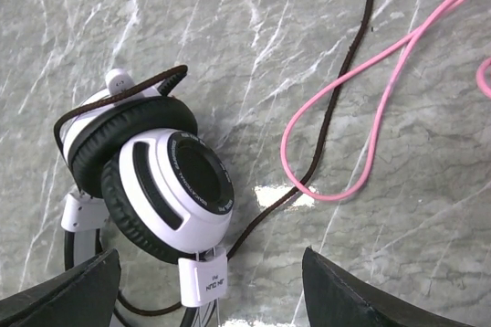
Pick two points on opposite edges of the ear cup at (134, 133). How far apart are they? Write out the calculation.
Actual span: about 9.4 cm
Opposite edges: (73, 175), (182, 101)
Span in the image = sqrt((182 - 73)^2 + (175 - 101)^2) = 132 px
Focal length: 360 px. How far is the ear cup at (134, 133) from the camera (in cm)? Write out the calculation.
Distance = focal length * actual span / span in the image = 360 * 9.4 / 132 = 25.6 cm
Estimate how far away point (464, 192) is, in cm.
23.5
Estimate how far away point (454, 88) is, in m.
0.241
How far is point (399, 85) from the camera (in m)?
0.255
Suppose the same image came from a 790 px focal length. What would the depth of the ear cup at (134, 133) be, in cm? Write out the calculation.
Distance = focal length * actual span / span in the image = 790 * 9.4 / 132 = 56.3 cm
